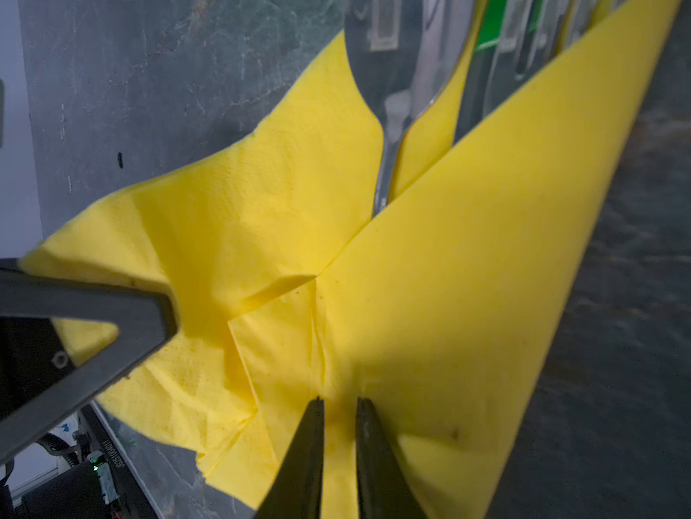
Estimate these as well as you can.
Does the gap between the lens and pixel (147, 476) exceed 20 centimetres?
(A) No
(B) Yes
B
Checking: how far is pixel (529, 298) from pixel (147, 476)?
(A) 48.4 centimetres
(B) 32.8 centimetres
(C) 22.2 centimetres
B
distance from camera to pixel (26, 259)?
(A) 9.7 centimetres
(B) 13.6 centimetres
A
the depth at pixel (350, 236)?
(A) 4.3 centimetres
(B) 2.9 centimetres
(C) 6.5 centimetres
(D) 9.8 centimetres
D
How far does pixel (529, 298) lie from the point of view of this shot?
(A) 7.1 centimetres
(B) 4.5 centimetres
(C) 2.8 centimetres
A
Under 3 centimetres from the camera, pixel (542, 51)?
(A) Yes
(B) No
B
